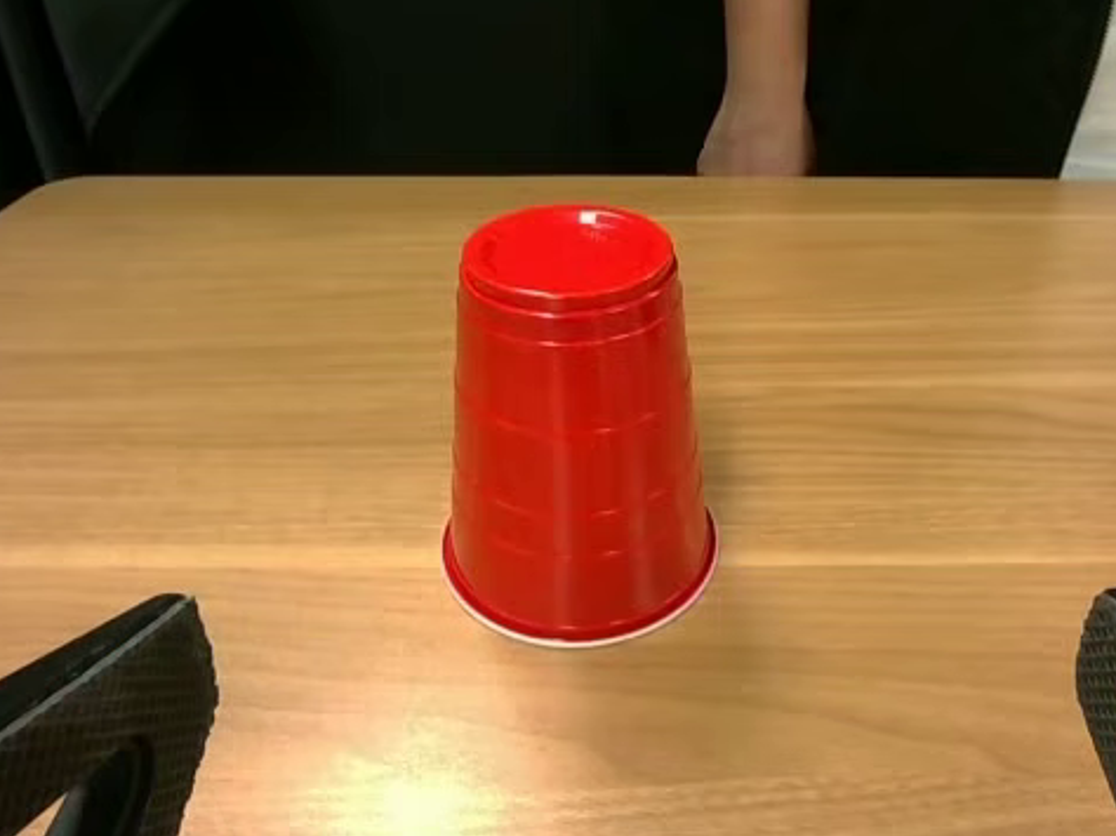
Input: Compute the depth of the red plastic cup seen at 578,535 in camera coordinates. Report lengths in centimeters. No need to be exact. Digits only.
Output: 27
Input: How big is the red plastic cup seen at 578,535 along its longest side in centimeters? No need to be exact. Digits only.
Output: 13
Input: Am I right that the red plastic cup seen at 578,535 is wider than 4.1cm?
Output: Yep.
